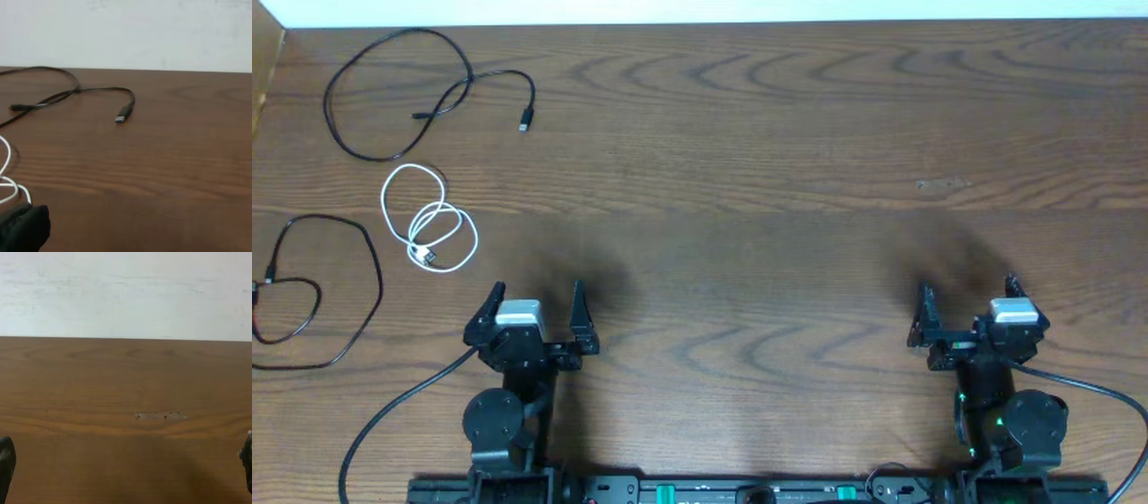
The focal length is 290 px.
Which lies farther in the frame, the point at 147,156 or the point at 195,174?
the point at 147,156

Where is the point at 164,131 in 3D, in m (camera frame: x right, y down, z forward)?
(0.058, 0.008, 0.423)

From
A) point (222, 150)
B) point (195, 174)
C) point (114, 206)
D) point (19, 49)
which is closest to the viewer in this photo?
point (114, 206)

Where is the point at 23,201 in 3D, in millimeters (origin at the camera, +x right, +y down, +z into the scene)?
(-107, 81, 338)

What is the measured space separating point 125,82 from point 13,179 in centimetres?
28.0

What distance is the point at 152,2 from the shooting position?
543 millimetres

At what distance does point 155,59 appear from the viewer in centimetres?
60.0

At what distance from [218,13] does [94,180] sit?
0.388 meters

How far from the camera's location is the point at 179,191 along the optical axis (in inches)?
12.72

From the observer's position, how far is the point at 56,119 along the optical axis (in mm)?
479

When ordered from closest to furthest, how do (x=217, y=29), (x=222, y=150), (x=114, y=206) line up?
1. (x=114, y=206)
2. (x=222, y=150)
3. (x=217, y=29)

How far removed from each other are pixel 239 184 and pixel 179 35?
348 mm

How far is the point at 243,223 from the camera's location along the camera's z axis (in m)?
0.278

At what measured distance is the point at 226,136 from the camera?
15.78 inches

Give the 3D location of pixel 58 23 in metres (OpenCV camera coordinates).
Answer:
(-0.131, -0.204, 0.604)

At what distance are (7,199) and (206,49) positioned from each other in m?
0.432

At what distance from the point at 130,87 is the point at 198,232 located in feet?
1.099

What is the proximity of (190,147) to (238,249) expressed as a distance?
15.5 centimetres

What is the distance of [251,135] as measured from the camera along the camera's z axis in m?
0.395

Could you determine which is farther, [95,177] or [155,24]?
[155,24]

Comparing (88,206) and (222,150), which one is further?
(222,150)

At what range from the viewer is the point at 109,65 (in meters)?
0.630

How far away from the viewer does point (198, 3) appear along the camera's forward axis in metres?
0.524
